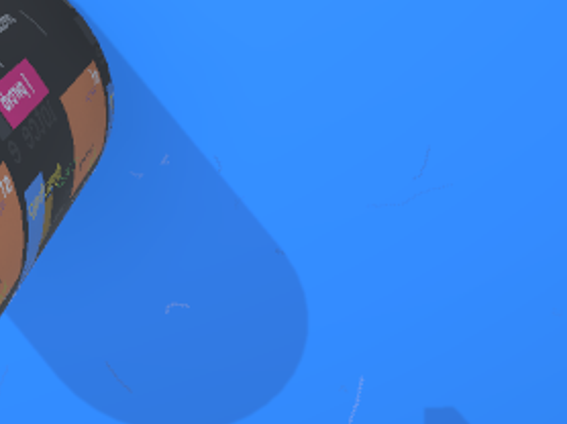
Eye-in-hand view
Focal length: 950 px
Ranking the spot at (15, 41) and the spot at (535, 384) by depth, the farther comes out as the spot at (535, 384).
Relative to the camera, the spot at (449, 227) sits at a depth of 0.268m.
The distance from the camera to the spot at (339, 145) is 0.260m.
